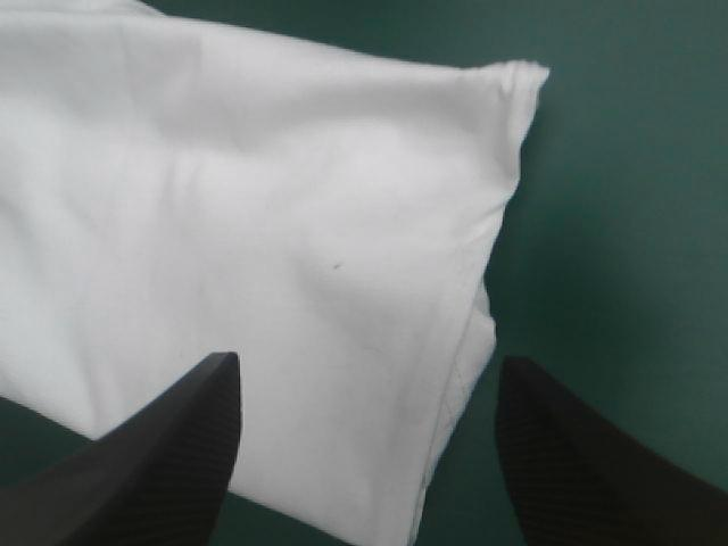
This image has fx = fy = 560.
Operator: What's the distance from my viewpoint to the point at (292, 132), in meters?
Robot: 0.217 meters or so.
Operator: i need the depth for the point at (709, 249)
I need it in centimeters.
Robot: Somewhere near 17.8 centimeters.
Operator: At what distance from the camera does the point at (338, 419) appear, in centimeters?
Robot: The point at (338, 419) sits about 21.2 centimeters away.
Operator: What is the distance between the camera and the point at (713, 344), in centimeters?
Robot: 17.8 centimeters from the camera.
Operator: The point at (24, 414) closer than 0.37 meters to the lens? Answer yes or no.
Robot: yes
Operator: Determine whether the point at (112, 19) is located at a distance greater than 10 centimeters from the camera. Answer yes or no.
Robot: yes
